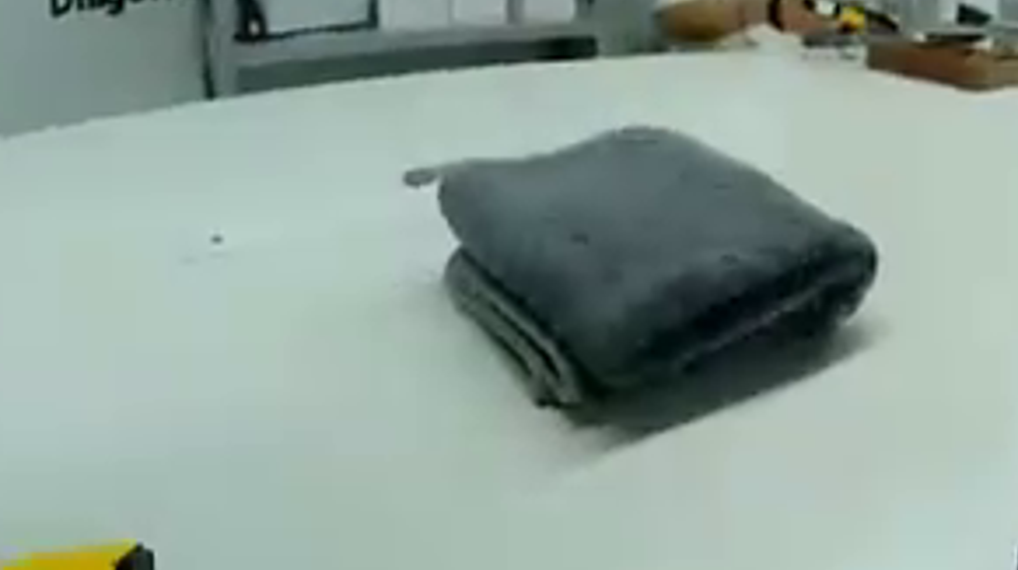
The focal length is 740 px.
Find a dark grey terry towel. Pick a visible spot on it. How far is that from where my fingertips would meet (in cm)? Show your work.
Where the fingertips would meet: pixel (563, 515), depth: about 12.4 cm
Dark grey terry towel: pixel (627, 257), depth: about 31.9 cm
Forward = object depth - fingertip depth = 31.9 - 12.4 = 19.5 cm
Right of the fingertips: about 2.4 cm
Down from the fingertips: about -3.9 cm
Straight-line distance = sqrt(forward^2 + right^2 + down^2) = sqrt(19.5^2 + 2.4^2 + (-3.9)^2) = 20.0 cm
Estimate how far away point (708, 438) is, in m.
0.282
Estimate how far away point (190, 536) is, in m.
0.214
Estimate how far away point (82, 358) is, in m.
0.313
